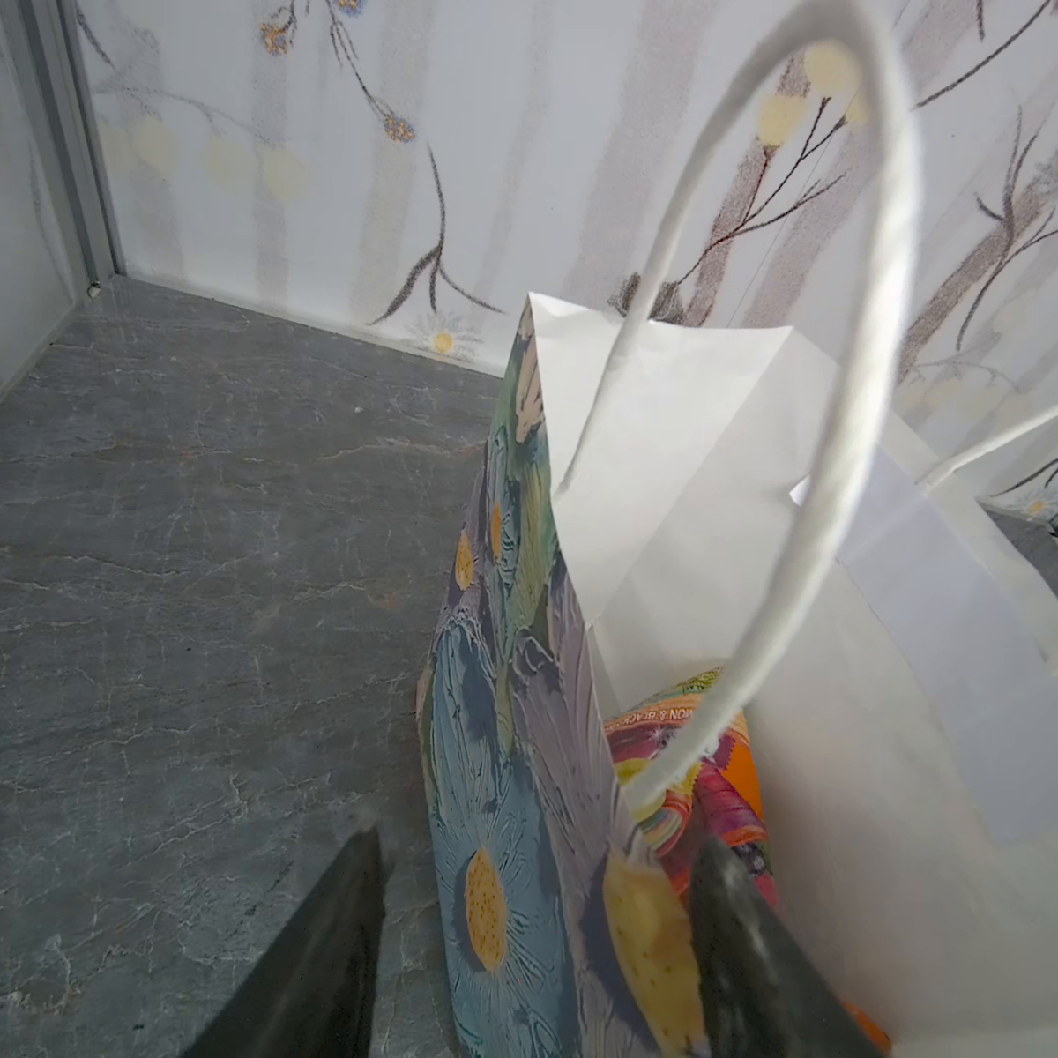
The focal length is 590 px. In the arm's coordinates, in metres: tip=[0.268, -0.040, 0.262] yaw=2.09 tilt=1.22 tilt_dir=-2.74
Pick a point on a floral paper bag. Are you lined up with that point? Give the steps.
Floral paper bag: at (497, 733)
Going straight down, the gripper lands at: (358, 1014)
Offset right in the image ~ 0.008 m
Offset up in the image ~ 0.044 m
Image right, in the arm's axes = (cos(yaw), sin(yaw)) = (cos(2.09), sin(2.09)) = (-0.496, 0.868)
Image up, in the arm's axes = (-sin(yaw), cos(yaw)) = (-0.868, -0.496)
Move = offset right * image right + offset up * image up = 0.008 * (-0.496, 0.868) + 0.044 * (-0.868, -0.496) = (-0.042, -0.015) m
New position = tip + move = (0.268, -0.040) + (-0.042, -0.015) = (0.226, -0.055) m
Distance to move = sqrt((-0.042)**2 + (-0.015)**2) = 0.045 m
Lined up (within 0.02 m)? 0.045 >= 0.02, so no
